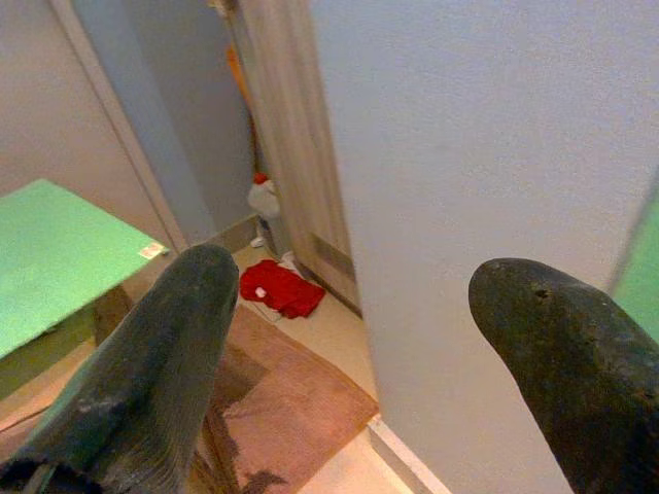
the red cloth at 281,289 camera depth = 1117 millimetres.
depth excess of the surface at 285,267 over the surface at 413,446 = 487 millimetres.
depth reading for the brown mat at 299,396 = 903 millimetres.
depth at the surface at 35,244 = 542 millimetres.
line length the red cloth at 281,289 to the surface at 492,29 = 935 millimetres.
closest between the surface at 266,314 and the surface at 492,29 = The surface at 492,29.
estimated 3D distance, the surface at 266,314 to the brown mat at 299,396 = 276 millimetres.
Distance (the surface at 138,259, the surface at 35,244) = 190 millimetres.
